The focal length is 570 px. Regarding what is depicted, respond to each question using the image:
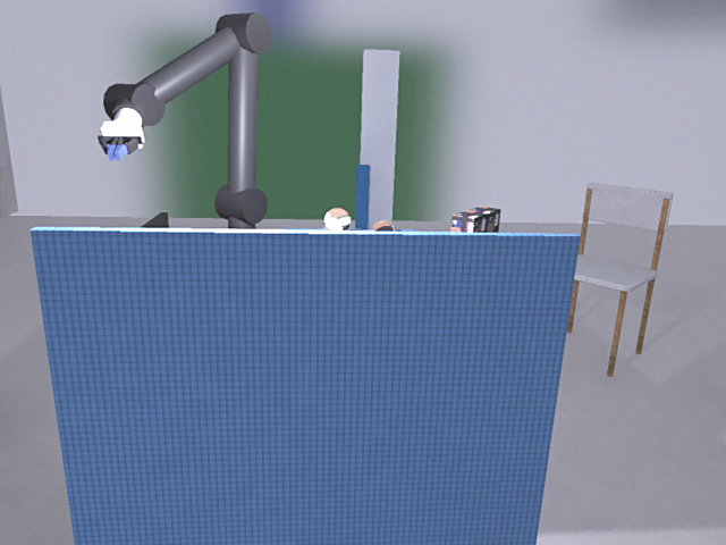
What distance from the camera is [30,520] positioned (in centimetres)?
170.0

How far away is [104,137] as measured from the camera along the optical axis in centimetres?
125.1

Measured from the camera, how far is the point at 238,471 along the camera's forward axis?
1.119 metres

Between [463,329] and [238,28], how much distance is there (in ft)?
3.079

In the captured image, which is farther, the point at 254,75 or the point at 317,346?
the point at 254,75

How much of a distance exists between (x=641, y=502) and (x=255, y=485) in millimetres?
1381

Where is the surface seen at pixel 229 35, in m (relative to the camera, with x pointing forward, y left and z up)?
(1.426, 0.334, 0.593)

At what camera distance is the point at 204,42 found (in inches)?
55.80

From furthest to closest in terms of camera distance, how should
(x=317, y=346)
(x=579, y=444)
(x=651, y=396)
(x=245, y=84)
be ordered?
(x=651, y=396) → (x=579, y=444) → (x=245, y=84) → (x=317, y=346)

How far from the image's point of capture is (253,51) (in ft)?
4.752

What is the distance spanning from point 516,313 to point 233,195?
839 millimetres

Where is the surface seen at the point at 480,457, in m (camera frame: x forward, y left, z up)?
(1.153, -0.238, -0.374)

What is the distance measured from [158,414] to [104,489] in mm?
198

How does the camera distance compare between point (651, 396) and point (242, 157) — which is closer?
point (242, 157)

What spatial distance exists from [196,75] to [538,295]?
3.201 feet

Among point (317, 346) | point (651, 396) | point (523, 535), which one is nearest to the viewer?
point (317, 346)

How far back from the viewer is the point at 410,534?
1.195 metres

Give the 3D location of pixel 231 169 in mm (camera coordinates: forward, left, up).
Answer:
(1523, 351, 275)

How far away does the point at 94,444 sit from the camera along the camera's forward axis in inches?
42.41

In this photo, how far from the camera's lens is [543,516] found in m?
1.786

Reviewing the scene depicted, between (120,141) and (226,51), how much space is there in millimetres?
376

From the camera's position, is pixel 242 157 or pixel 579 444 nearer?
pixel 242 157

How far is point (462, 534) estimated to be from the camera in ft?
3.956
